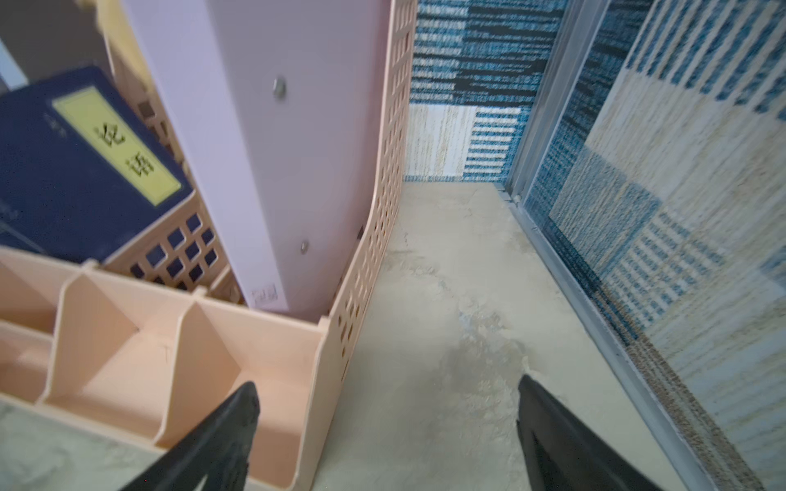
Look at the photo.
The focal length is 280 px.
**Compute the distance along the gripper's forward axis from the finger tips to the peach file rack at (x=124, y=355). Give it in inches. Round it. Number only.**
3

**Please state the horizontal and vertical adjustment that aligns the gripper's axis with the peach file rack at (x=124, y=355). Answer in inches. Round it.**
8 to the left, then 3 down

